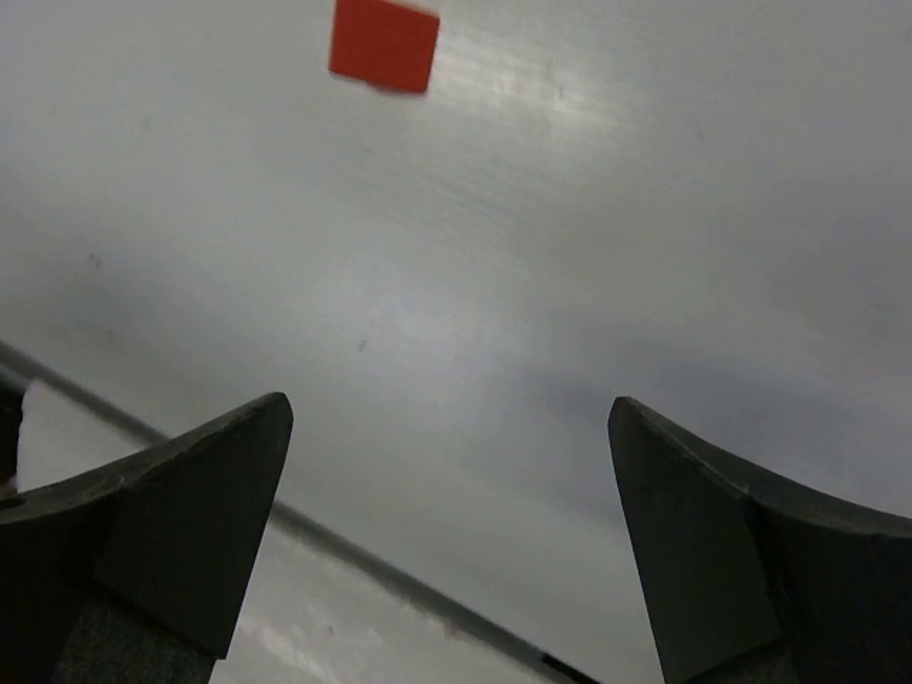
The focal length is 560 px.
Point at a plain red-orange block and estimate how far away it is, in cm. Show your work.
Position in the image: (385, 42)
Edge pixels: (332, 34), (434, 53)
Size in the image = √((434 - 332)² + (53 - 34)²) = 104 px
Actual size ≈ 3.9 cm
Depth = focal length × actual size / size in the image = 560 × 3.9 / 104 = 21.0 cm
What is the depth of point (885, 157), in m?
0.18
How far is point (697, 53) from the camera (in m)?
0.19
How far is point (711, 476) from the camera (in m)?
0.09
